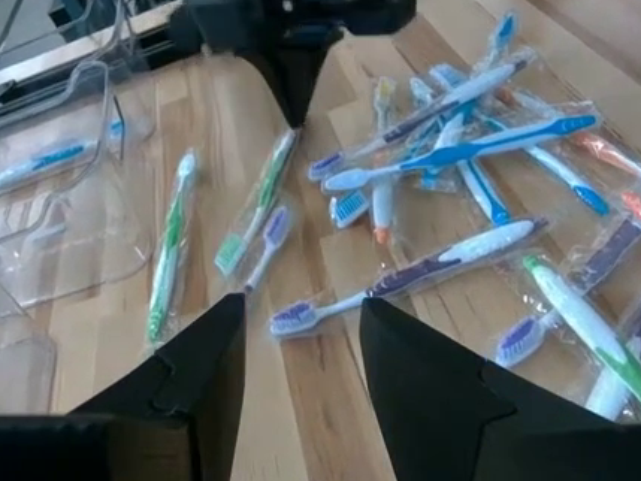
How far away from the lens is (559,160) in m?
0.348

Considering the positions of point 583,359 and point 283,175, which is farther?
point 283,175

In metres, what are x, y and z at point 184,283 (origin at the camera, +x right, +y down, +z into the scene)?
(-0.103, 0.032, 0.358)

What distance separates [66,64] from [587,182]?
24.80 inches

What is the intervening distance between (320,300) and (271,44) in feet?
0.595

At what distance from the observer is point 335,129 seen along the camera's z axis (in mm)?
433

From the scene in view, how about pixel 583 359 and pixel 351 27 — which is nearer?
pixel 583 359

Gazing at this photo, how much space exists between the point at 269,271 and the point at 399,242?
0.093 m

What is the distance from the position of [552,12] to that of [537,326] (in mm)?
337

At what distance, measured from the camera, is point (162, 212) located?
1.357 ft

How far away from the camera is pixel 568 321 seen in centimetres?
26.6

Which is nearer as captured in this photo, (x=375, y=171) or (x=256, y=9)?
(x=256, y=9)

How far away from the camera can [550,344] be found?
10.79 inches

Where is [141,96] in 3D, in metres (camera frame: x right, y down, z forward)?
(-0.212, -0.170, 0.549)

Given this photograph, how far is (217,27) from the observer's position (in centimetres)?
30.8

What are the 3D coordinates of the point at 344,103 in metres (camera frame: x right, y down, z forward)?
(0.021, -0.127, 0.454)

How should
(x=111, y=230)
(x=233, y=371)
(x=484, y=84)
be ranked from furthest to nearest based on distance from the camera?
1. (x=111, y=230)
2. (x=484, y=84)
3. (x=233, y=371)

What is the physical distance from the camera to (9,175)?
497 millimetres

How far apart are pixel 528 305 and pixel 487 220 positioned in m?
0.069

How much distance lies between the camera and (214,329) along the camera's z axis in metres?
0.084

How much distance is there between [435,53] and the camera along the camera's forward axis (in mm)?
473

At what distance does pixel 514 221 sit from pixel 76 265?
34.2cm

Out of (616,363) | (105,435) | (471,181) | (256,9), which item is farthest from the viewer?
(471,181)
